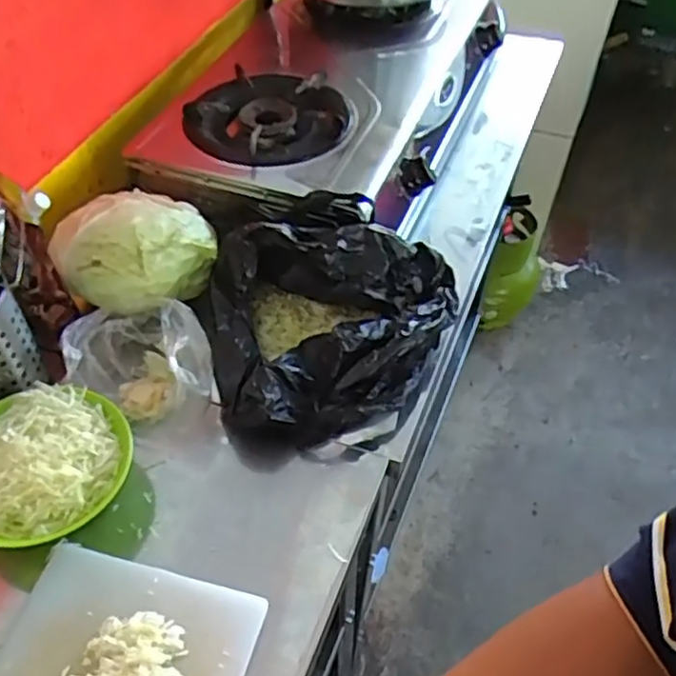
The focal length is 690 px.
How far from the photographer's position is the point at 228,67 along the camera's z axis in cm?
102.8

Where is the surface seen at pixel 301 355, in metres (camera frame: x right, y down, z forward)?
(-0.038, 0.020, 0.723)

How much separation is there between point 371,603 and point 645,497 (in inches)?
25.82

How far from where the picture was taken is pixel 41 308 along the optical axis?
784 mm

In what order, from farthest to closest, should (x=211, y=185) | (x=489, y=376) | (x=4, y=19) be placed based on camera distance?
1. (x=489, y=376)
2. (x=211, y=185)
3. (x=4, y=19)

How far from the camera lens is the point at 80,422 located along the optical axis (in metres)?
0.648

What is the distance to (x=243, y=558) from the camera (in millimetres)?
616

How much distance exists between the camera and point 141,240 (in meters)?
0.758

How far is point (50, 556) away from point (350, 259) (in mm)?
419

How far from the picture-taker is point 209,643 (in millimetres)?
563

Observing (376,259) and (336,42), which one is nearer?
(376,259)

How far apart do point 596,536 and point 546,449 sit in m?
0.237

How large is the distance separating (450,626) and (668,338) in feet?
3.362

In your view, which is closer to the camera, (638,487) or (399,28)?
(399,28)

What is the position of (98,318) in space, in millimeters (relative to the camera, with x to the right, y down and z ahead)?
(-253, -19, 730)

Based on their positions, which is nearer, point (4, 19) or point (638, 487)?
point (4, 19)

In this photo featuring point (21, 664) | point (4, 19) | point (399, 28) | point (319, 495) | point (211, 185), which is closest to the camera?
point (21, 664)

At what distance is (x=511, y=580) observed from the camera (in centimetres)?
139.1

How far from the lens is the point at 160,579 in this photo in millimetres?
603

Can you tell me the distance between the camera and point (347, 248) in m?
0.749

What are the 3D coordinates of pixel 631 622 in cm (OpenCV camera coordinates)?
(15.6, 15.1, 35.5)

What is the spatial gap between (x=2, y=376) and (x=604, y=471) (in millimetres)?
1308

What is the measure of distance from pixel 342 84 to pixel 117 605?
70.8 centimetres
